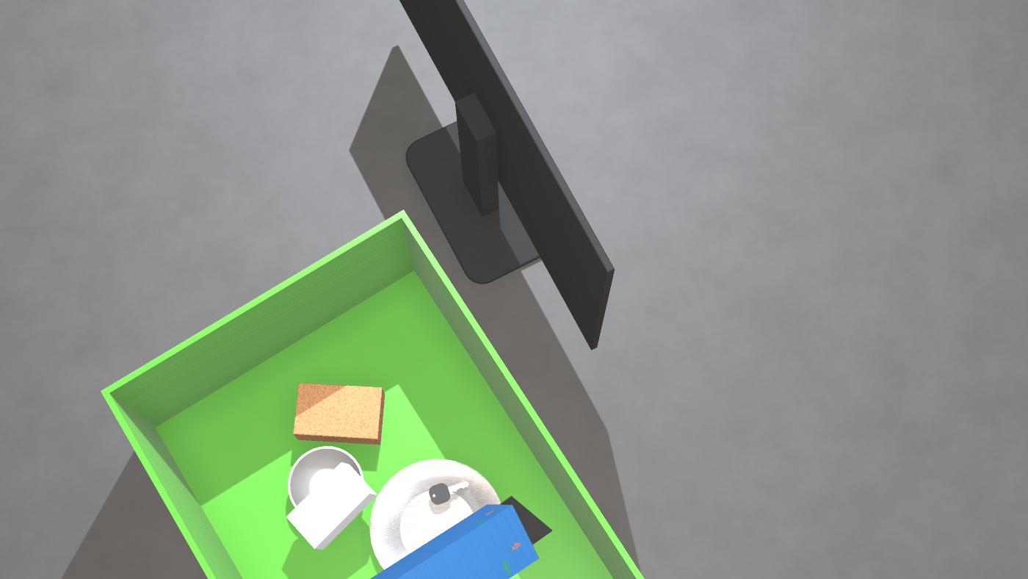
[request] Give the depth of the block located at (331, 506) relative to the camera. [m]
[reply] ~1.75 meters
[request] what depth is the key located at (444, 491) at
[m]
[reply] ~1.81 meters
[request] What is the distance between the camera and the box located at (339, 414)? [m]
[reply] ~1.81 meters
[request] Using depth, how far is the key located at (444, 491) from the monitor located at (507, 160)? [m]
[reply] ~0.43 meters
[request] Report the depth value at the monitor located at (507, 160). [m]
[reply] ~1.69 meters
